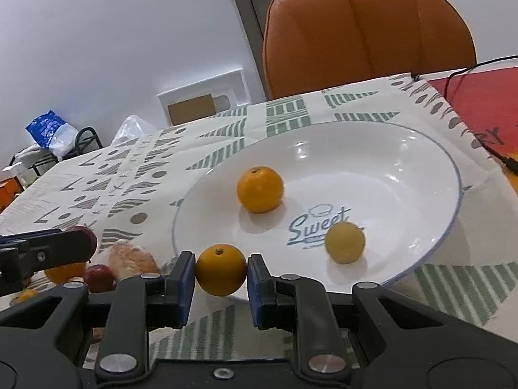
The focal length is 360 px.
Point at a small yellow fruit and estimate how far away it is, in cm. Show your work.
Location: (345, 242)
Opposite edges: (345, 221), (345, 264)
Apparent size = 264 − 221 = 43 px
Physical size ≈ 2.7 cm
Depth = focal length × physical size / apparent size = 360 × 2.7 / 43 = 22.6 cm
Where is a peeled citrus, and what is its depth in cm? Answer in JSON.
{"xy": [131, 260], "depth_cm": 27.4}
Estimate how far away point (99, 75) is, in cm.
182.1
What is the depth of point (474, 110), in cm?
33.0
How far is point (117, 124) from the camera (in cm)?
195.0
